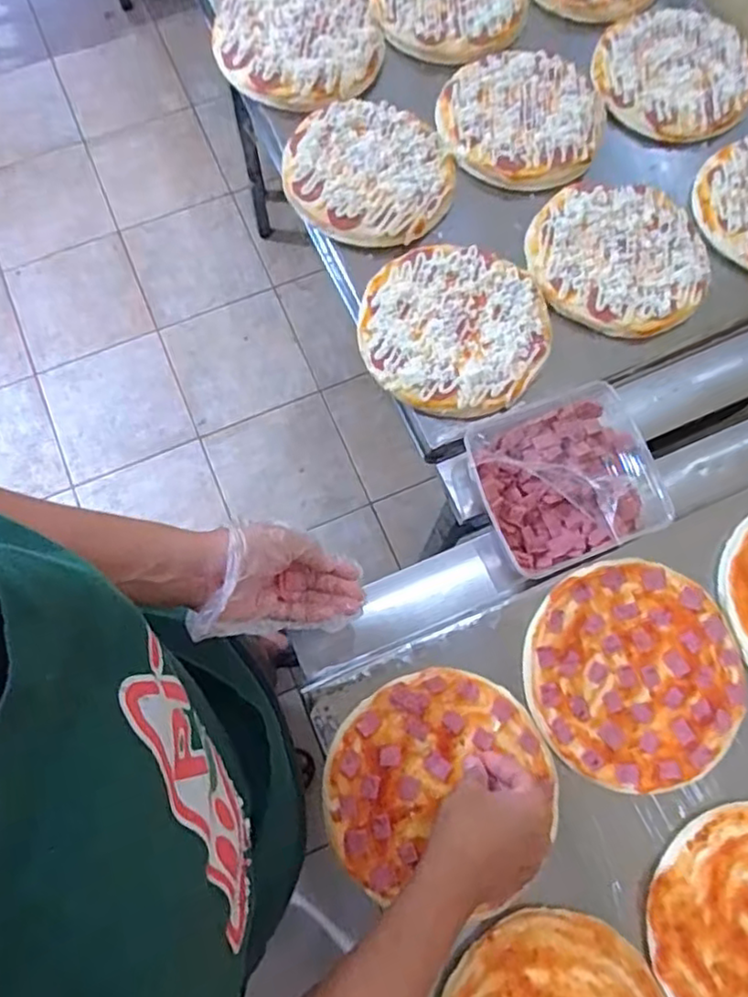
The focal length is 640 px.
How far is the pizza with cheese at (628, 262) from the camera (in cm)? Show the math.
Opposite edges: (526, 262), (709, 262)
Real span ≈ 20.5 cm
Span in the image = 709 - 526 = 183 px
Distance = focal length · real span / span in the image = 640 · 20.5 / 183 = 71.7 cm
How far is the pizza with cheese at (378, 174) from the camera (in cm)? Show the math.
Opposite edges: (280, 173), (455, 173)
Real span ≈ 20.1 cm
Span in the image = 455 - 280 = 175 px
Distance = focal length · real span / span in the image = 640 · 20.1 / 175 = 73.5 cm
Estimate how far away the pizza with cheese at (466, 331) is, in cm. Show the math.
Opposite edges: (357, 331), (551, 331)
Real span ≈ 20.6 cm
Span in the image = 551 - 357 = 194 px
Distance = focal length · real span / span in the image = 640 · 20.6 / 194 = 68.0 cm
